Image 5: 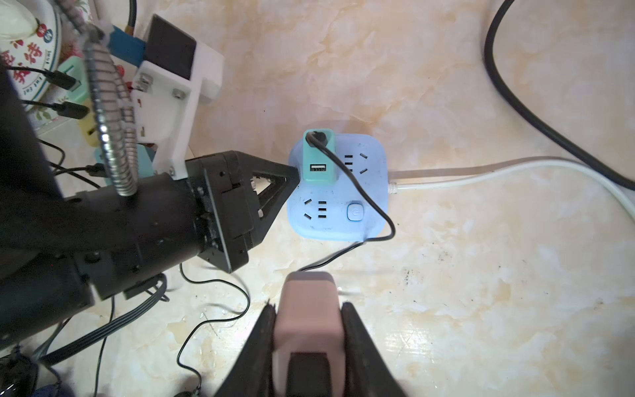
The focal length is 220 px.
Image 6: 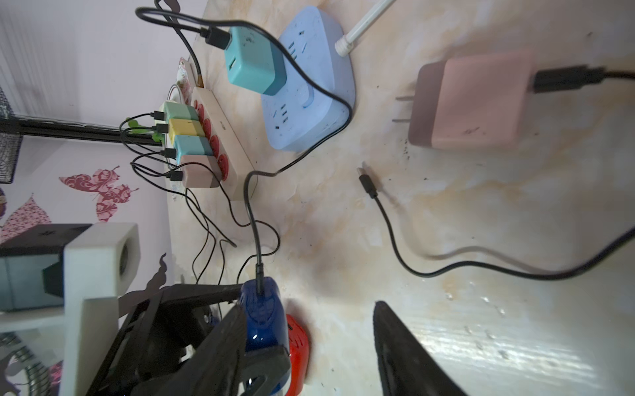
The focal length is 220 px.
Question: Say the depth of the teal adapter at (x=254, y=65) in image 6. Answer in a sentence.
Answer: The camera depth at the teal adapter at (x=254, y=65) in image 6 is 18.3 cm.

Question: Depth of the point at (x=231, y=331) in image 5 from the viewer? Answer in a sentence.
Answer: Relative to the camera, the point at (x=231, y=331) in image 5 sits at a depth of 26.0 cm.

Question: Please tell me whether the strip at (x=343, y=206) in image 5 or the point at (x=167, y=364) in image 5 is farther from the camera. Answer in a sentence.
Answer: Of the pair the strip at (x=343, y=206) in image 5 and the point at (x=167, y=364) in image 5, the one farther out is the point at (x=167, y=364) in image 5.

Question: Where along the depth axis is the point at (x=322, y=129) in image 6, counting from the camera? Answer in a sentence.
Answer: The distance between the camera and the point at (x=322, y=129) in image 6 comes out to 19.0 cm.

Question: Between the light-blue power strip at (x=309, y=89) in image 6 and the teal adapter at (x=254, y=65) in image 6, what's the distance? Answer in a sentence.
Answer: The Euclidean distance from the light-blue power strip at (x=309, y=89) in image 6 to the teal adapter at (x=254, y=65) in image 6 measures 4.9 cm.

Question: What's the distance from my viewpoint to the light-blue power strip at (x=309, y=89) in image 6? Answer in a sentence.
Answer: In camera coordinates, the light-blue power strip at (x=309, y=89) in image 6 has a depth of 18.0 cm.

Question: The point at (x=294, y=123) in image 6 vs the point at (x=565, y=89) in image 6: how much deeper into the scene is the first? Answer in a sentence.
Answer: Along the optical axis, the point at (x=294, y=123) in image 6 is offset behind the point at (x=565, y=89) in image 6 by 10.4 cm.

